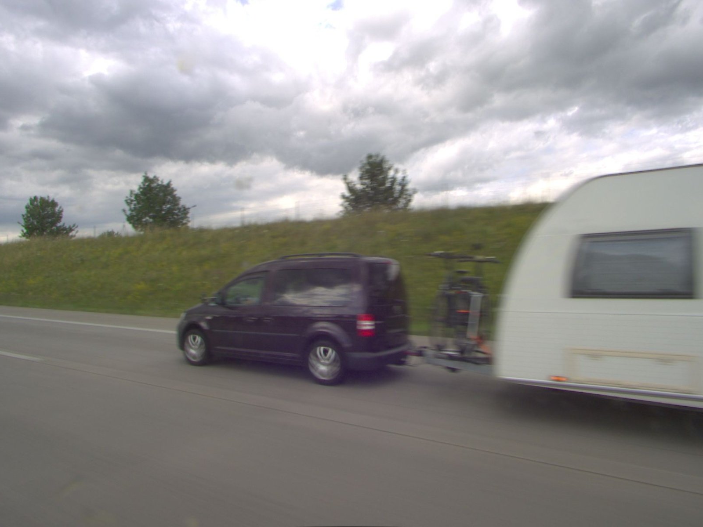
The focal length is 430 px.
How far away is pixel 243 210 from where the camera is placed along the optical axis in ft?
105

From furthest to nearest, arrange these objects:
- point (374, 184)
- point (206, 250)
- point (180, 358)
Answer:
point (374, 184) → point (206, 250) → point (180, 358)

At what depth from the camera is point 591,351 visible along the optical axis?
164 inches

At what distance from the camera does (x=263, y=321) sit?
21.5 feet

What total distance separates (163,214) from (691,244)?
45.3 meters

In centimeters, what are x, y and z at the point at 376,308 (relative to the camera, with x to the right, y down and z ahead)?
(31, 56, 555)

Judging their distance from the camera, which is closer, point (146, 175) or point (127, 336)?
point (127, 336)

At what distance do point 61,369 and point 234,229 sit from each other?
84.0 feet

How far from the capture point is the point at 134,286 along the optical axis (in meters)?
25.7

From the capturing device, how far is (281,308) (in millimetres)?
6478

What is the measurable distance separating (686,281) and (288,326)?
15.4 ft

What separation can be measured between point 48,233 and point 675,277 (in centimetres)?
6904

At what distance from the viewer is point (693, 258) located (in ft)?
12.8

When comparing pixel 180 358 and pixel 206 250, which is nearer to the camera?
pixel 180 358

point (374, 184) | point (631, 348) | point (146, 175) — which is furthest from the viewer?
point (146, 175)

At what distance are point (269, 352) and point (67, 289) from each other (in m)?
27.4

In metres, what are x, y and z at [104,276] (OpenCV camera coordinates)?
(-16.29, 0.87, 28.28)

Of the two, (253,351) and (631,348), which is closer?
(631,348)

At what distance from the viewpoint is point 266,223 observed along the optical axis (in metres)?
30.7

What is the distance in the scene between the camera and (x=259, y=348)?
261 inches

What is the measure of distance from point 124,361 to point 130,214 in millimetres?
41252

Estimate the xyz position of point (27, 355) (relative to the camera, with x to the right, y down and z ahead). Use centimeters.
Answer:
(-618, 169, 811)

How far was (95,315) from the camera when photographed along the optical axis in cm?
1692
